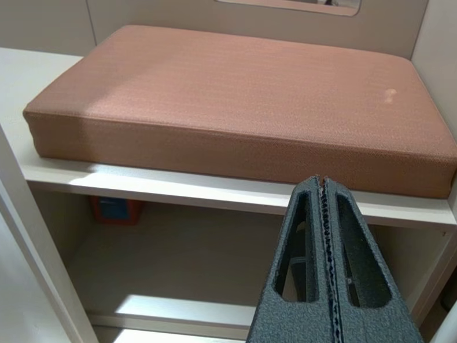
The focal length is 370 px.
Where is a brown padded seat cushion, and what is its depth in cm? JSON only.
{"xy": [236, 98], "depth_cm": 62.2}
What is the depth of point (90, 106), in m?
0.564
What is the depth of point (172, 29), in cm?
85.0
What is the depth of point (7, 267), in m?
0.559
